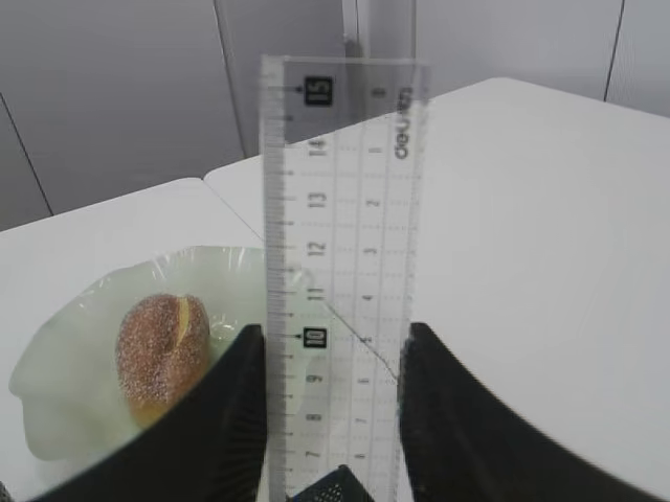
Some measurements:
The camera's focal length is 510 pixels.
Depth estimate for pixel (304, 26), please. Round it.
approx. 117 cm

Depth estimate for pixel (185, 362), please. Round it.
approx. 35 cm

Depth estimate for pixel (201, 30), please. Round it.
approx. 104 cm

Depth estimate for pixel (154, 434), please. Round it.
approx. 8 cm

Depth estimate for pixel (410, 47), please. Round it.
approx. 121 cm

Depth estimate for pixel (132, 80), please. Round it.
approx. 101 cm

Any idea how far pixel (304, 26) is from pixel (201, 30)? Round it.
approx. 25 cm

